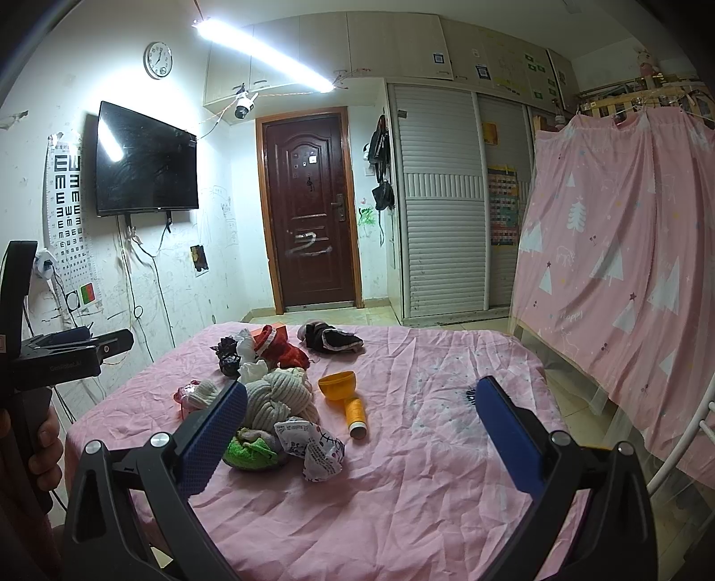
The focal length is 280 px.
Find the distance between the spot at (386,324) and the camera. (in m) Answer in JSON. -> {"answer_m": 2.37}
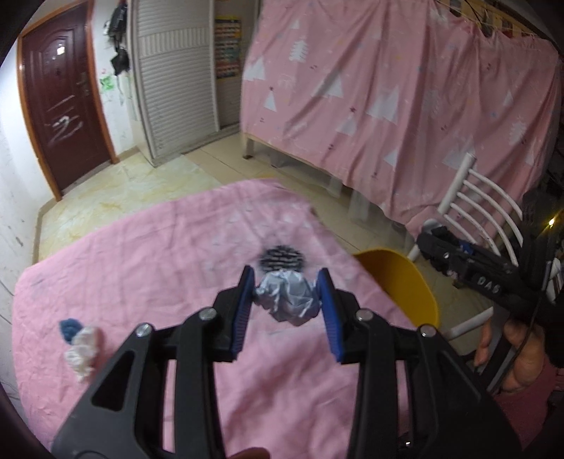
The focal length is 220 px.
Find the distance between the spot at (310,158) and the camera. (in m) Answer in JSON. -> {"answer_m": 1.38}
